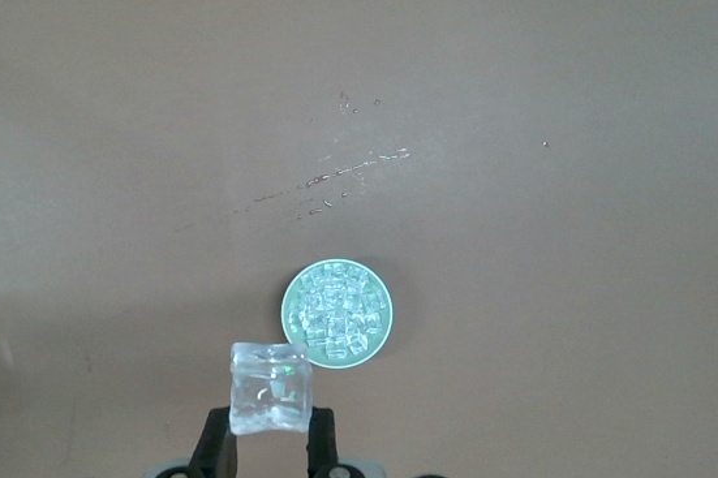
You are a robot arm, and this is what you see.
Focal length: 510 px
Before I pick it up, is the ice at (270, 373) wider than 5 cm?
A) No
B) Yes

A)

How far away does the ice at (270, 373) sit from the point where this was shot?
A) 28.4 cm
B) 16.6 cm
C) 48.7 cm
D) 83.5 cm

B)

